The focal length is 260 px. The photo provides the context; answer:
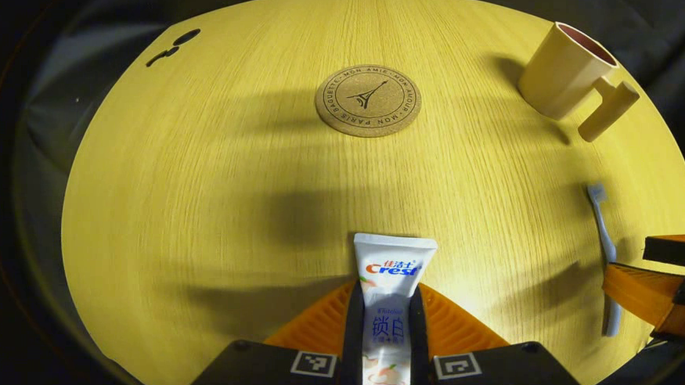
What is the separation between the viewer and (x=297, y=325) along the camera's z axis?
0.314 feet

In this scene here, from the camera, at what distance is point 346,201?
0.558ft

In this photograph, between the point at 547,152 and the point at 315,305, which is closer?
the point at 315,305

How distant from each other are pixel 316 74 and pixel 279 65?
1.93 inches

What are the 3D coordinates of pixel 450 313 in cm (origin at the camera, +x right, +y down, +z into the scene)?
(4.8, 6.7, 9.9)

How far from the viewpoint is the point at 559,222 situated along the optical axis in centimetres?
14.6

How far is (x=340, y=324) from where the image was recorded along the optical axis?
9.7 cm

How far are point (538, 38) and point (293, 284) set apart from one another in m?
0.538

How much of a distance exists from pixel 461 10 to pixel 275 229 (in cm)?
46.9

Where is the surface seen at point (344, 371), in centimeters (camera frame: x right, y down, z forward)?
(-0.3, 6.8, 6.4)

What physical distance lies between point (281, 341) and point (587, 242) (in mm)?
242

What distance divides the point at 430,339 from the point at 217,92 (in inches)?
11.25

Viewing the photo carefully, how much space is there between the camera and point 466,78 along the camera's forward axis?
8.37 inches

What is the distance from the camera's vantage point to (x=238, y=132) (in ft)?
0.650

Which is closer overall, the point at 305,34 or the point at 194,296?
the point at 194,296

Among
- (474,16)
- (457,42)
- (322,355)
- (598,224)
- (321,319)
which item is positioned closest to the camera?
(322,355)

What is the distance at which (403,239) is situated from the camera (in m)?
0.142

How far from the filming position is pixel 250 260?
0.519 ft

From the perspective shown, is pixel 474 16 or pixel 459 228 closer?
pixel 459 228

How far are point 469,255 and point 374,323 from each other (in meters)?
0.084

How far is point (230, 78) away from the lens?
228 mm

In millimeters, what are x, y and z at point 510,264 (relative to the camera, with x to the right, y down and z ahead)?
(116, 60, 143)

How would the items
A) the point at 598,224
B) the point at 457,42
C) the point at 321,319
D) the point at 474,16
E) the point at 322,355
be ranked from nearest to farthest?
1. the point at 322,355
2. the point at 321,319
3. the point at 598,224
4. the point at 457,42
5. the point at 474,16
